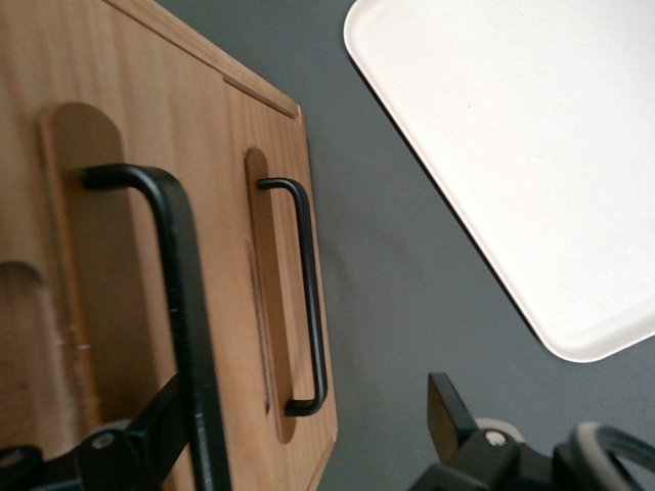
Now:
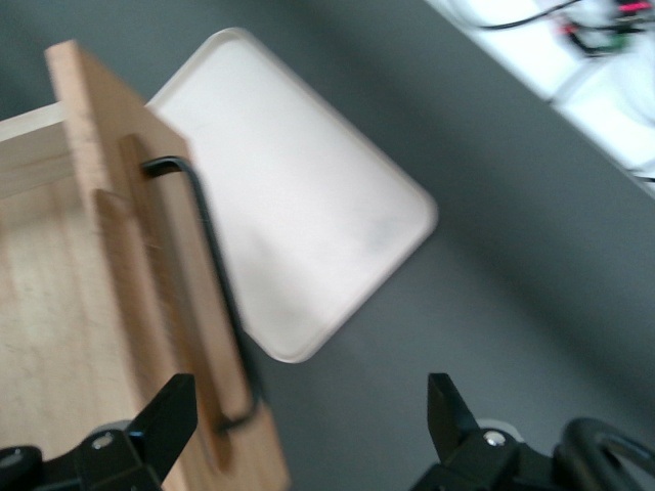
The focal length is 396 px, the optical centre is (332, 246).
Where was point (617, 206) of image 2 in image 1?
out of view
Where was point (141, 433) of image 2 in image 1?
on the gripper
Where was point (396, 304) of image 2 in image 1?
out of view
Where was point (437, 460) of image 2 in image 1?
on the gripper
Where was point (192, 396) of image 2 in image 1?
on the gripper
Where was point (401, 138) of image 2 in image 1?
out of view
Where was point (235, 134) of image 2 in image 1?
[584, 0]
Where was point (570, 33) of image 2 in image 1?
out of view
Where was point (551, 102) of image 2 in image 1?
out of view
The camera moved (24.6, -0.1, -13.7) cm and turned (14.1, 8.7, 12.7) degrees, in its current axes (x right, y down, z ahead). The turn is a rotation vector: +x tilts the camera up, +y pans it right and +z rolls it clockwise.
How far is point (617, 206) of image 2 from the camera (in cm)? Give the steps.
Match in image 1: out of view, so can't triangulate
Depth ≈ 48.1 cm
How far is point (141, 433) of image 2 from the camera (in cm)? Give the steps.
Match in image 1: it moves with the camera, so can't triangulate
Depth ≈ 10.6 cm
